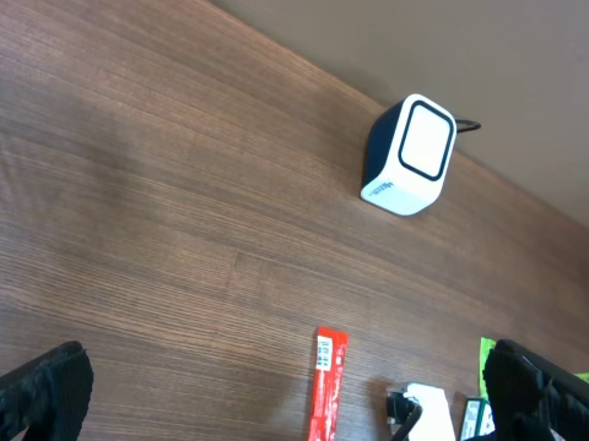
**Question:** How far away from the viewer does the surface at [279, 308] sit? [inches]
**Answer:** Its depth is about 15.7in.

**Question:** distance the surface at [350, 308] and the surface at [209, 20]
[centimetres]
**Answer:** About 36.8cm.

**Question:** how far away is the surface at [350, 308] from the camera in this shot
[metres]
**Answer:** Maybe 0.443m.

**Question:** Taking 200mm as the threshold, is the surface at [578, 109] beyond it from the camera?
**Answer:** yes

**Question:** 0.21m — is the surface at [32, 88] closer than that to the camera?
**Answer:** no

